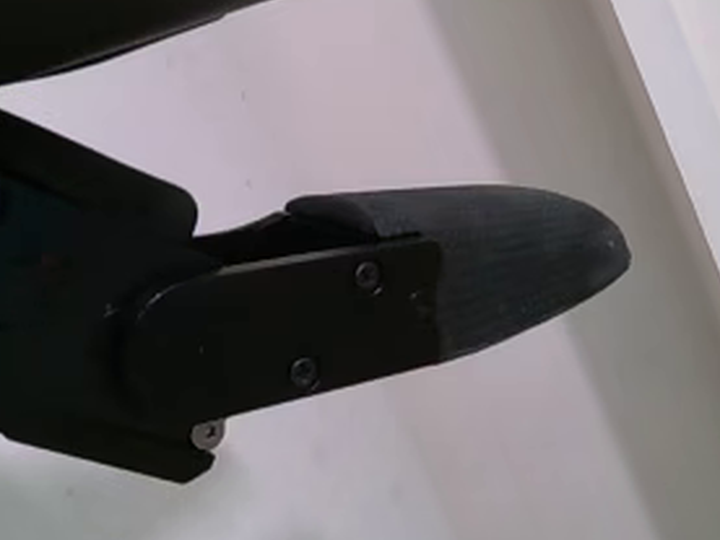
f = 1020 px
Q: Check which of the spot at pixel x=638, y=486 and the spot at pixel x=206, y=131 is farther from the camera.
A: the spot at pixel x=638, y=486
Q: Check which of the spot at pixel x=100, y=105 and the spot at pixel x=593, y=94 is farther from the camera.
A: the spot at pixel x=593, y=94
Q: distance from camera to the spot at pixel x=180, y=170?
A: 391 millimetres
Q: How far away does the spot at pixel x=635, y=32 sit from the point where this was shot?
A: 406 millimetres
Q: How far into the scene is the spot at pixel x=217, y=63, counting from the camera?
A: 432 millimetres
